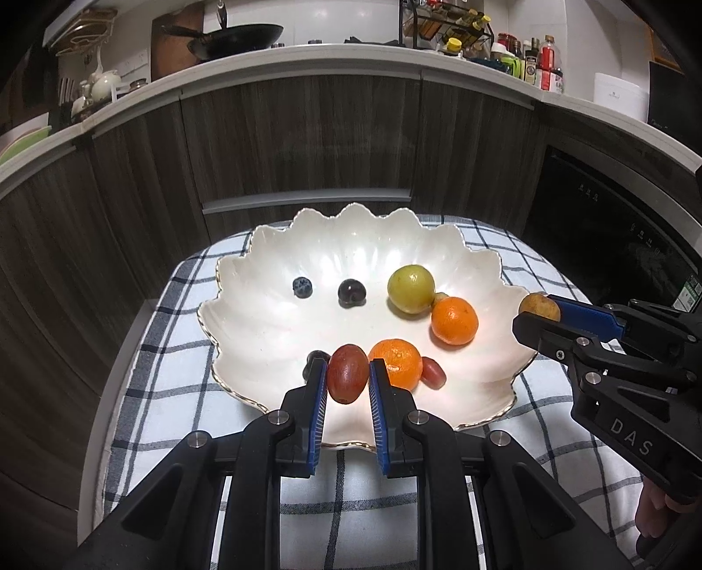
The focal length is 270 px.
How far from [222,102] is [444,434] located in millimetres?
729

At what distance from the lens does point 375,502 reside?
0.465ft

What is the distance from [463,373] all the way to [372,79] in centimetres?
63.4

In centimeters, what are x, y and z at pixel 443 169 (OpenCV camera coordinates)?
(25.4, -32.2, 66.4)

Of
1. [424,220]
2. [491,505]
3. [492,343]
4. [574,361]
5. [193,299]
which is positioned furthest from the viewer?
[424,220]

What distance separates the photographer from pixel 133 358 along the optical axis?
735mm

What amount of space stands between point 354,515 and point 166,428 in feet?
0.56

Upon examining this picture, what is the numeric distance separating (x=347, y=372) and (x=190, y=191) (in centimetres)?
74.3

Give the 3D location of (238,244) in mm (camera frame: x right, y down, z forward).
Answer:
(-171, -63, 383)

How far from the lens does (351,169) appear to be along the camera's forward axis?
0.66m

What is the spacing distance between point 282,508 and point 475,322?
0.734 feet

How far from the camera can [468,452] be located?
6.3 cm

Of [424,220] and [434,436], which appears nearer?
[434,436]

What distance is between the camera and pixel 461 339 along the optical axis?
22.6 centimetres

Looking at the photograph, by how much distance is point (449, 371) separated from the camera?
0.726 feet

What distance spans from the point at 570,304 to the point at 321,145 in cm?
63.6

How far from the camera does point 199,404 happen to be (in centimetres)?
19.1

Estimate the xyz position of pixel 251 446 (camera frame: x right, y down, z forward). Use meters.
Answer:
(-0.027, 0.044, 0.060)

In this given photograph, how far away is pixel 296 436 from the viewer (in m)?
0.07

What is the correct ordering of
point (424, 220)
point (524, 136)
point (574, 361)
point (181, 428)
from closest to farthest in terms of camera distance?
point (574, 361)
point (181, 428)
point (424, 220)
point (524, 136)

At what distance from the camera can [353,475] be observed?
15.9cm

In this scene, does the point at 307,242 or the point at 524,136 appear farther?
the point at 524,136
